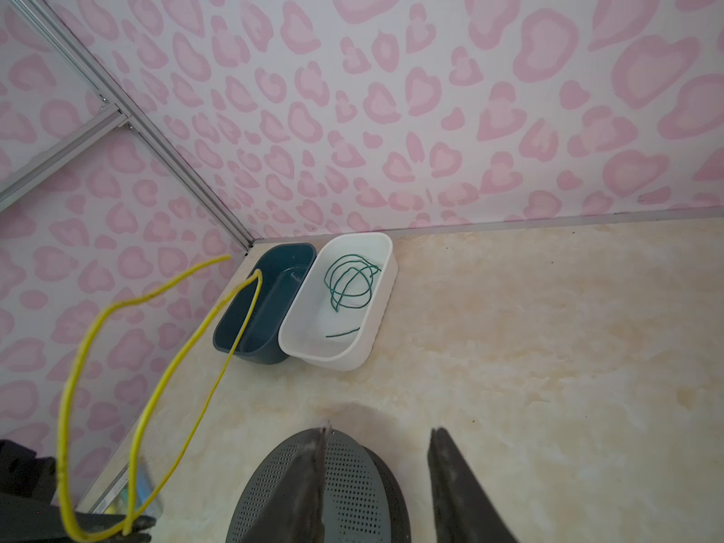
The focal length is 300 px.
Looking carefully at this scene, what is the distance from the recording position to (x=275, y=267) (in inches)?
28.00

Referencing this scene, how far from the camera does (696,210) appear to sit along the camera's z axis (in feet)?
1.35

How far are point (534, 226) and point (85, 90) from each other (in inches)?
35.91

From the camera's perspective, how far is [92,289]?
0.67 metres

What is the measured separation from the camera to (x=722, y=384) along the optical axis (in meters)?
0.29

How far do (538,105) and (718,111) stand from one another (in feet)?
0.63

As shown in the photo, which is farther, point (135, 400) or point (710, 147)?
point (135, 400)

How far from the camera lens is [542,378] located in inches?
14.40

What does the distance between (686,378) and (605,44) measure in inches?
14.04

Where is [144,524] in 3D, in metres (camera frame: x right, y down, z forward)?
(-0.121, 0.132, 0.174)

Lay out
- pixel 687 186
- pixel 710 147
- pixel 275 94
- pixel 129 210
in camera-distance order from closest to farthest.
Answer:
pixel 710 147, pixel 687 186, pixel 275 94, pixel 129 210

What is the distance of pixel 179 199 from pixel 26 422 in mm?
508

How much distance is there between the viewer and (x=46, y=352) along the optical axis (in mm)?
610

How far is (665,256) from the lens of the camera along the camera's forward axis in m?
0.39

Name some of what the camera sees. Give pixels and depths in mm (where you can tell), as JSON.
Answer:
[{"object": "dark green cable", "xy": [349, 282]}, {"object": "yellow cable", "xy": [79, 358]}, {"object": "white bin", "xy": [384, 291], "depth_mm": 514}]

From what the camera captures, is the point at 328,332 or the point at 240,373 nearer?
the point at 328,332

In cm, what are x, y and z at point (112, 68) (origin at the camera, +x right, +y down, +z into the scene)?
(-50.4, -38.6, 64.1)

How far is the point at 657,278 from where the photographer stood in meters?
0.37
